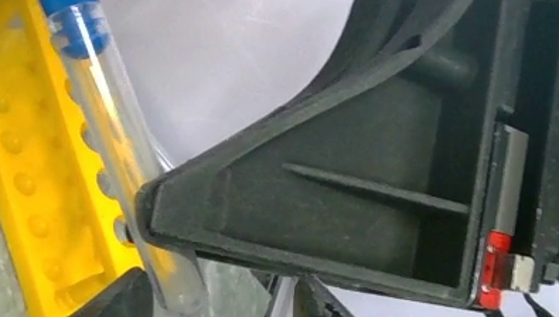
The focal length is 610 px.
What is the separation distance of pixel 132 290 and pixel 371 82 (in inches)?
3.06

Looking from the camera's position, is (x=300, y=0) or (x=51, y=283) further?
(x=300, y=0)

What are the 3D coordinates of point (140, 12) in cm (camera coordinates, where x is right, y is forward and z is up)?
(-12.8, 56.6, 13.3)

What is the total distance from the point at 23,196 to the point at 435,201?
33.6 centimetres

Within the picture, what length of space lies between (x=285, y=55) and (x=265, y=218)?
16.76 inches

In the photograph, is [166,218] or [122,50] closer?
[166,218]

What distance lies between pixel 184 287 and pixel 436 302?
64 millimetres

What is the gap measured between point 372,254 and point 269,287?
506 mm

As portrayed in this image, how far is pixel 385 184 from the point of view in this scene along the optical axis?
0.15 metres

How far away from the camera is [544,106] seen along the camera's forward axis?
0.17 meters

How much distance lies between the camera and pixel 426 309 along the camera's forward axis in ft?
2.26

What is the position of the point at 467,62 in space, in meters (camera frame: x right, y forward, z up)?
(0.049, 0.167, 0.025)

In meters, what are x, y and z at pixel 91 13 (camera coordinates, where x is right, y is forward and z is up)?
(-0.040, 0.131, 0.031)

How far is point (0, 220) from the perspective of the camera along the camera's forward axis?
403 mm

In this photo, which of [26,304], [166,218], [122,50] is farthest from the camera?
[122,50]

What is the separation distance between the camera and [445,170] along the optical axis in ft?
0.54

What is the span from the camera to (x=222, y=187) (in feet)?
0.46

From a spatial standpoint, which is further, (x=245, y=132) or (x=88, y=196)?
(x=88, y=196)

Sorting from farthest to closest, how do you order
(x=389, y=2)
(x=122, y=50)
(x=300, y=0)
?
(x=122, y=50), (x=300, y=0), (x=389, y=2)

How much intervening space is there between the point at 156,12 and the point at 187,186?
1.508ft

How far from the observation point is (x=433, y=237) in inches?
6.34

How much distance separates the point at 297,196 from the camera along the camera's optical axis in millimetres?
150

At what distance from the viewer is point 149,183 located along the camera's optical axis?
13.7 cm
